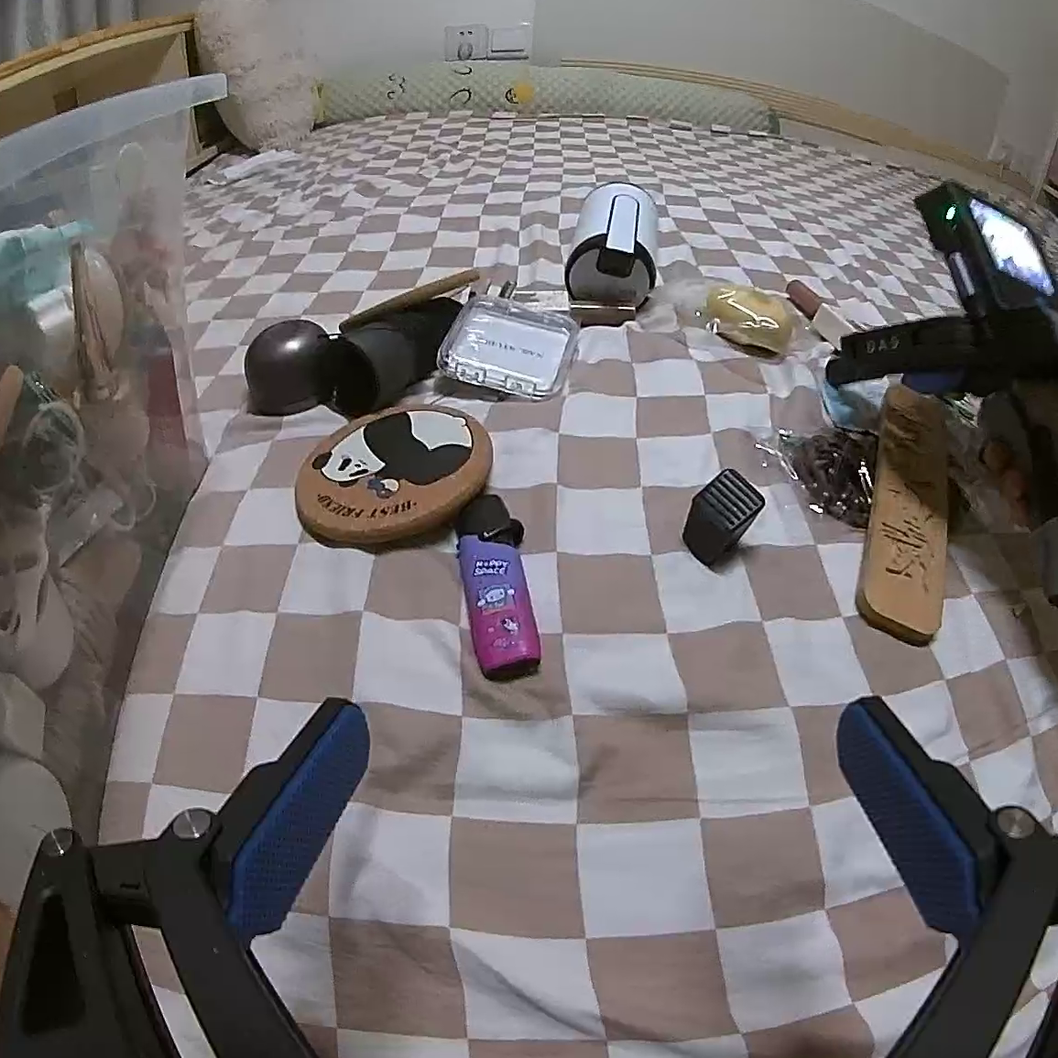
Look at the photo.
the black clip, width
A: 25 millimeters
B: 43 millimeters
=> A
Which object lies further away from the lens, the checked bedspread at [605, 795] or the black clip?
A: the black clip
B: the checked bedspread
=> A
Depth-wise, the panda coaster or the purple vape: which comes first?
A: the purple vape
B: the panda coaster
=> A
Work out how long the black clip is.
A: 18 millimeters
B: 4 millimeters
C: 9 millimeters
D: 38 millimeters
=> D
